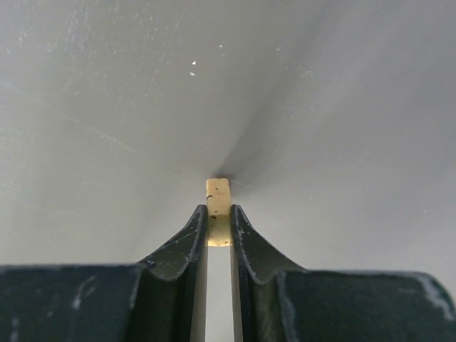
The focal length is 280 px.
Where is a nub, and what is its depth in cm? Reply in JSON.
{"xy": [219, 196], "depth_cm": 15.3}
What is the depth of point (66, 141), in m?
0.16
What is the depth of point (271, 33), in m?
0.13
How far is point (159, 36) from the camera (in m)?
0.13
